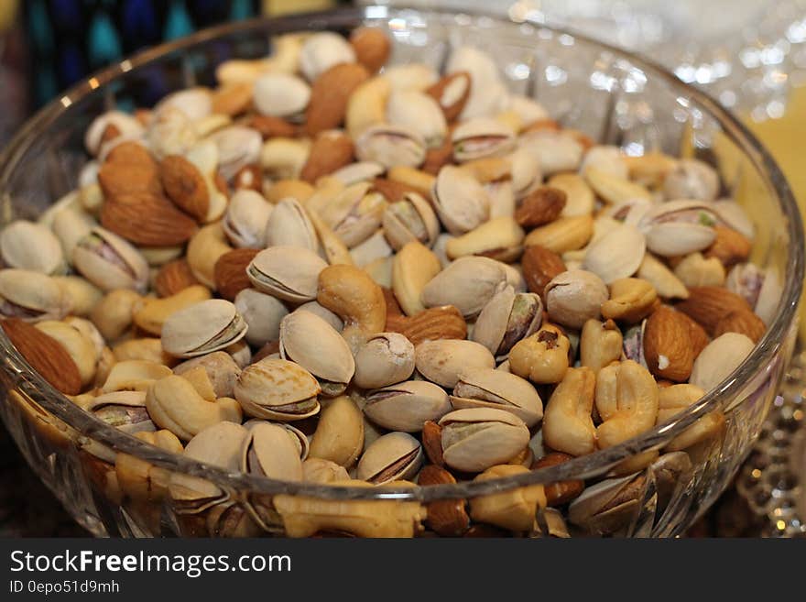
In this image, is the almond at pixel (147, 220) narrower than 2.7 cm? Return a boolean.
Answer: true
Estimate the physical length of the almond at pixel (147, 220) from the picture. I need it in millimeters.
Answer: I make the almond at pixel (147, 220) about 24 mm.
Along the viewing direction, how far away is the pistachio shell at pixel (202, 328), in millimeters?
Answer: Depth: 359 mm.
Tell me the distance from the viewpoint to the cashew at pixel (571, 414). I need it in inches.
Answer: It's about 13.3 in away.
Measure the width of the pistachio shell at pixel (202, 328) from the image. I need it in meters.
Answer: It's about 0.012 m across.
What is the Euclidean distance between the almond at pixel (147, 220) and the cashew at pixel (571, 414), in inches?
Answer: It's about 4.9 in.
